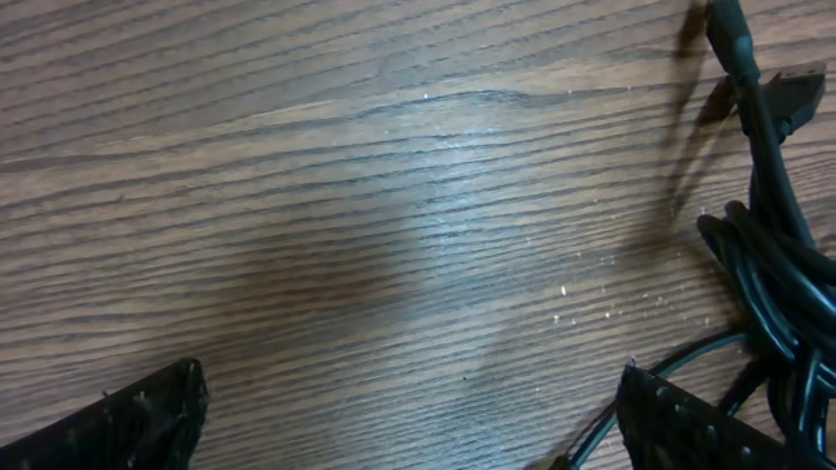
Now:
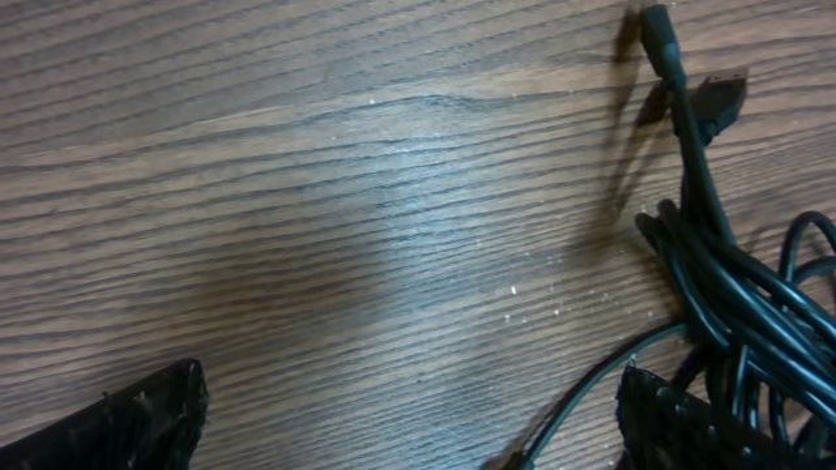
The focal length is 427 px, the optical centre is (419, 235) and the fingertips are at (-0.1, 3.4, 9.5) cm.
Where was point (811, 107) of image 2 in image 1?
out of view
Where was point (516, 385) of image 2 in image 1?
[563, 388]
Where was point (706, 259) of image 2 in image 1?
[783, 264]
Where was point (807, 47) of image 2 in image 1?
out of view
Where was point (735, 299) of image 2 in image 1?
[815, 306]
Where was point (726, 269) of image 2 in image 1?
[806, 275]
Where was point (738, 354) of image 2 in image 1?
[806, 367]
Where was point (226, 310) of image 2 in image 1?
[278, 299]
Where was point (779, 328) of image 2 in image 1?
out of view
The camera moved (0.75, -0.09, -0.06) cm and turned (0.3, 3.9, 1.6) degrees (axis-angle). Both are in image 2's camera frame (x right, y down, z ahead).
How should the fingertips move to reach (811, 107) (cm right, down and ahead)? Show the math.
Same point in image 1: out of view, so can't triangulate
Depth by eye ≈ 18.8 cm
Right of the camera ≈ 17.5 cm
Down from the camera ≈ -5.7 cm
From the fingertips = (right, down, depth) - fingertips = (17.5, -5.7, 18.8) - (-0.1, 3.4, 9.5) = (17.6, -9.1, 9.3) cm
Between the fingers? no
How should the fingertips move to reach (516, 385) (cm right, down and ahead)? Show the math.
Same point in image 1: (563, 388)
Lens distortion: small
Corrected for the turn = (563, 388) rotated by (-0.3, -3.9, -1.6) degrees = (536, 384)
Disparity in x = 536 - 516 = 20 px
Pixels from centre = 536 - 419 = 117 px
Depth = (focal length × move right - pixels from centre × move ahead) / disparity = (427 × 0.75 - 117 × (-0.06)) / 20 = (320.25 - (-7.02)) / 20 = 327.27 / 20 = 16.4 cm
Right of the camera = (x - centre x) × depth / focal length = (516 - 419) × 16.4 / 427 = 3.7 cm
Down from the camera = (y - centre y) × depth / focal length = (385 - 235) × 16.4 / 427 = 5.8 cm
From the fingertips = (right, down, depth) - fingertips = (3.7, 5.8, 16.4) - (-0.1, 3.4, 9.5) = (3.8, 2.4, 6.9) cm
Between the fingers? no
